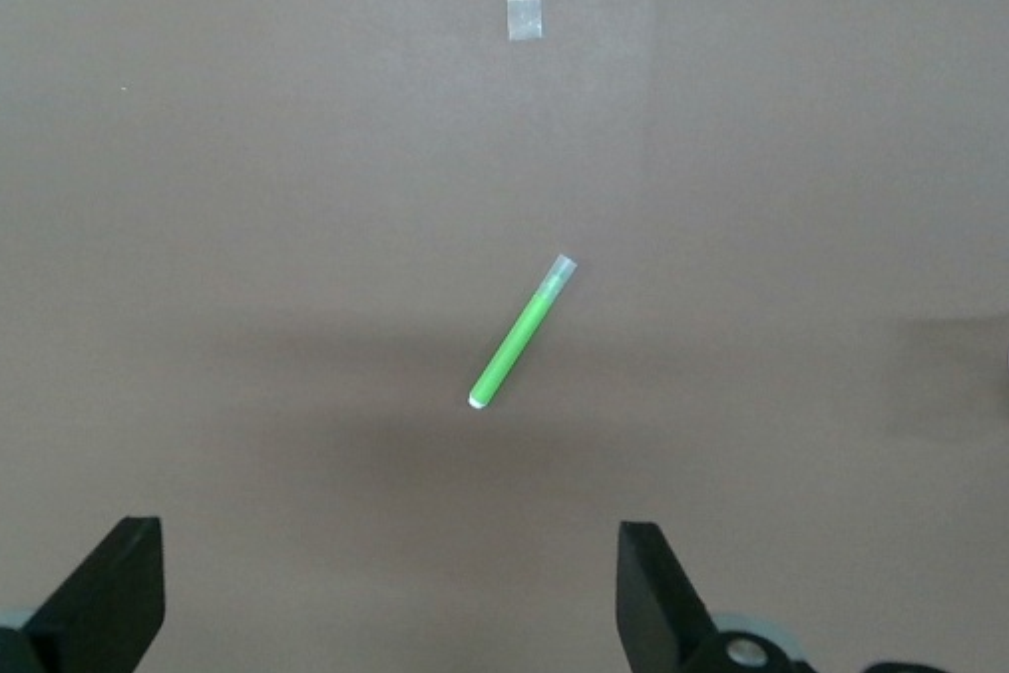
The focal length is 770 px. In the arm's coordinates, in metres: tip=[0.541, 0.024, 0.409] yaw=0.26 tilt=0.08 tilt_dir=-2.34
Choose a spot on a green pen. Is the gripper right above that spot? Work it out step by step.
Green pen: at (486, 387)
Where the gripper would land: (468, 257)
Error right in the picture: about 0.012 m
Error up in the picture: about -0.095 m
Picture right, in the arm's axes = (cos(yaw), sin(yaw)) = (cos(0.26), sin(0.26)) = (0.966, 0.257)
Picture up, in the arm's axes = (-sin(yaw), cos(yaw)) = (-0.257, 0.966)
Move = error right * picture right + error up * picture up = 0.012 * (0.966, 0.257) + (-0.095) * (-0.257, 0.966) = (0.036, -0.089) m
Goal = tip + move = (0.541, 0.024) + (0.036, -0.089) = (0.577, -0.065) m
Length of the move = sqrt(0.036^2 + (-0.089)^2) = 0.096 m
Lined up (within 0.02 m)? 0.096 >= 0.02, so no
